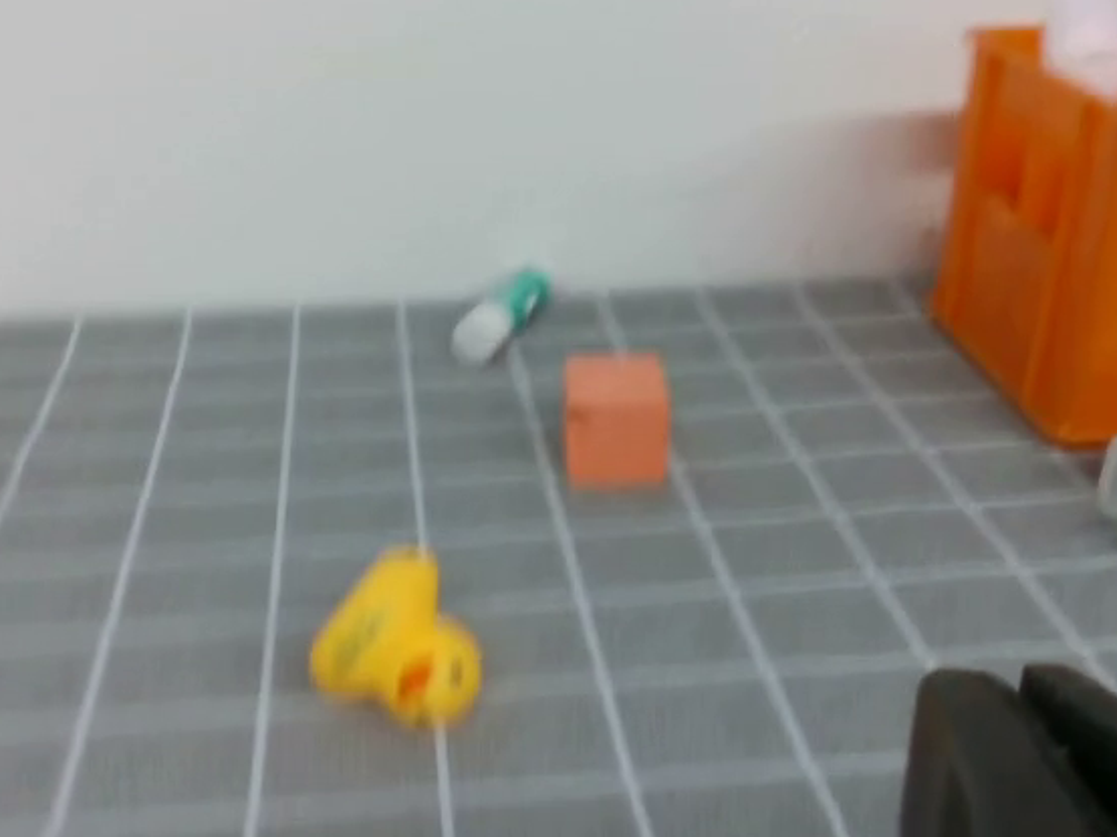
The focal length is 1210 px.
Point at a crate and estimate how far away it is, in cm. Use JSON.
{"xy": [1055, 291], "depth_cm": 46.1}
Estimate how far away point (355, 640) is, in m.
0.33
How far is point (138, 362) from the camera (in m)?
0.55
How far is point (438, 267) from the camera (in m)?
0.60
